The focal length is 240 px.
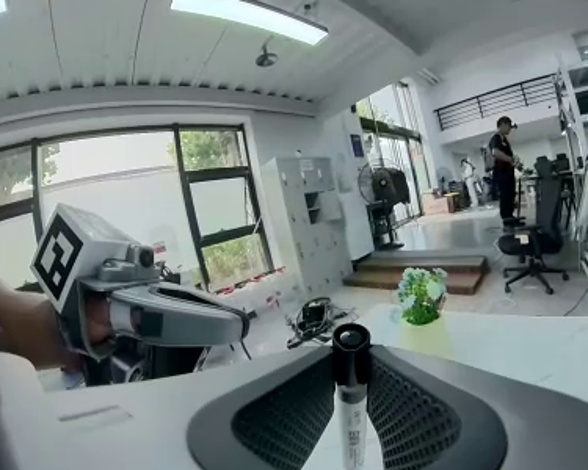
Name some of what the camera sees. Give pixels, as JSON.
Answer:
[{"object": "black cap", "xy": [352, 359]}]

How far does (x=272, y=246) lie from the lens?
340.1cm

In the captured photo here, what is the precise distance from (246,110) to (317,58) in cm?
118.0

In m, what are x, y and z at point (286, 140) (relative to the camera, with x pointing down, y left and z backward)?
(-1.405, 0.152, -3.425)

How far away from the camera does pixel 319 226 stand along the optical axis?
10.269ft

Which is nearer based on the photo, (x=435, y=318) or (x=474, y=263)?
(x=435, y=318)

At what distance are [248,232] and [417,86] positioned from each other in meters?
4.887

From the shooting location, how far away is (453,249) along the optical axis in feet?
8.510

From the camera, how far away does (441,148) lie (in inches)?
175.76

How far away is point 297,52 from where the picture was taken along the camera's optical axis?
2.267 m

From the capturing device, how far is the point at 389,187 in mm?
3976

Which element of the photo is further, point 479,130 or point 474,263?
point 479,130

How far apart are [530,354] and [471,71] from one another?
624.9 centimetres

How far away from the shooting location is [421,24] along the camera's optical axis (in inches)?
68.38

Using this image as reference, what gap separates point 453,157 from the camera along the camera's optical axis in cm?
464.0

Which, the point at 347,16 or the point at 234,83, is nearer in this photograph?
the point at 347,16

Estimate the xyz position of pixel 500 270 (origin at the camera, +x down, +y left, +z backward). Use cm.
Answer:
(40.8, -222.4, -192.3)

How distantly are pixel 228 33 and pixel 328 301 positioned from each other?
9.366ft
